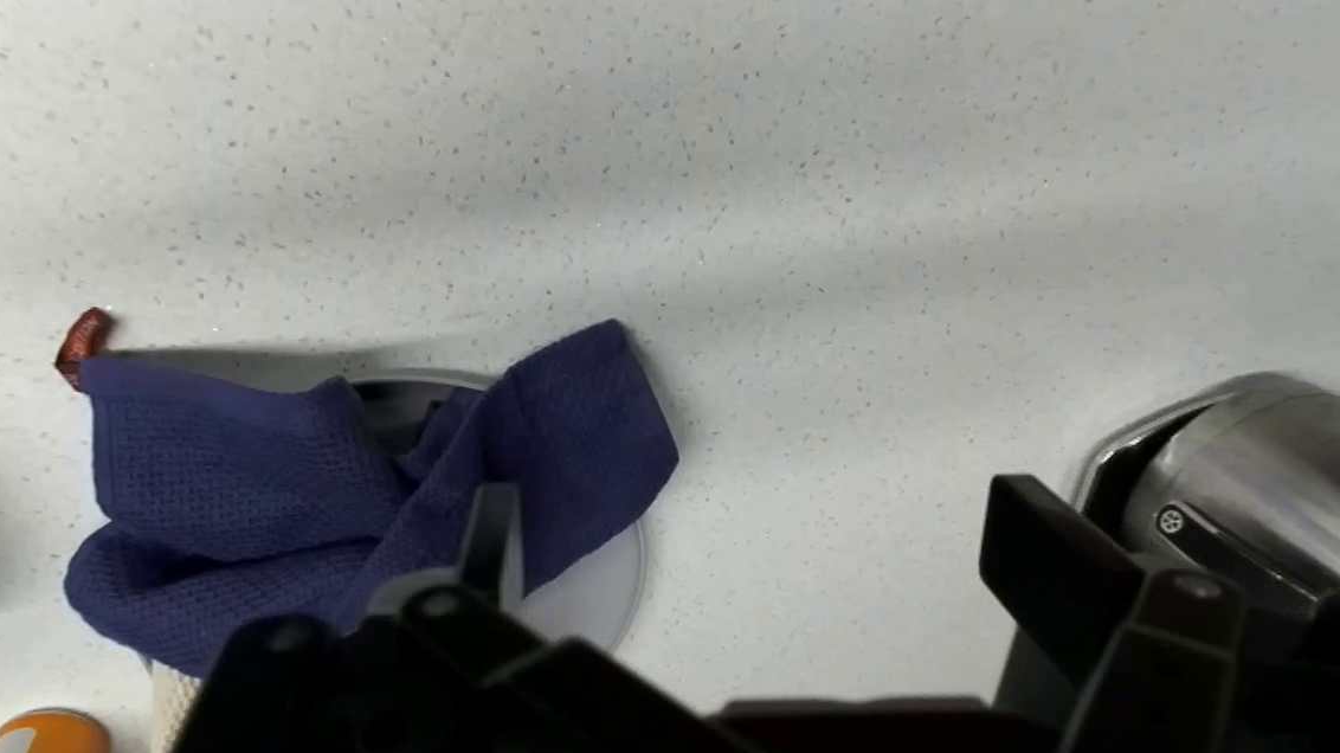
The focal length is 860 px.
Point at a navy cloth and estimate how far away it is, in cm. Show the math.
Location: (264, 507)
Edges: (110, 519), (665, 479)
Size in the image = sqrt((665 - 110)^2 + (519 - 479)^2) = 556 px
Real size: about 25.0 cm
Distance = focal length * real size / size in the image = 860 * 25.0 / 556 = 38.7 cm
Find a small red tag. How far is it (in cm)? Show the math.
Location: (85, 339)
Edges: (64, 378), (101, 309)
Size in the image = sqrt((101 - 64)^2 + (378 - 309)^2) = 78 px
Real size: about 3.3 cm
Distance = focal length * real size / size in the image = 860 * 3.3 / 78 = 36.4 cm
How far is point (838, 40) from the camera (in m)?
0.374
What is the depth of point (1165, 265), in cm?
47.5
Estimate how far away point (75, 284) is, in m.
0.355
